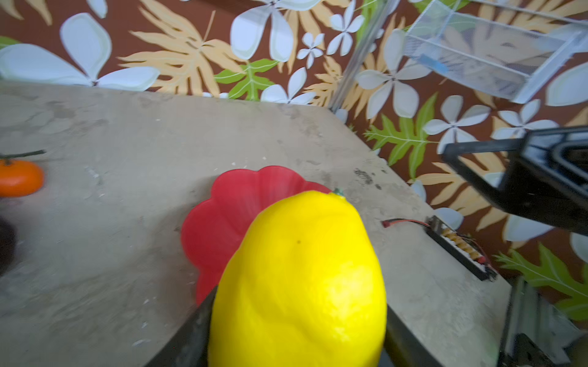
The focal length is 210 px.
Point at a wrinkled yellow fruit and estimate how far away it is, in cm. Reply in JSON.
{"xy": [299, 309], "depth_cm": 6.1}
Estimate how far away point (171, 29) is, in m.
0.42
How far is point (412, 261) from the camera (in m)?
0.40
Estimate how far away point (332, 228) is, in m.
0.07
